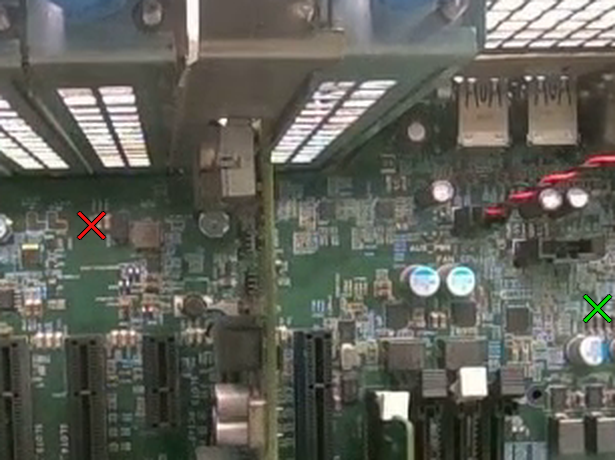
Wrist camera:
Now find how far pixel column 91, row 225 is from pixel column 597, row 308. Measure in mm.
Around 142 millimetres.

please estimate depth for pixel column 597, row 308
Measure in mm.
Around 231 millimetres.

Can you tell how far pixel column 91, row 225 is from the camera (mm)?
Around 211 millimetres.

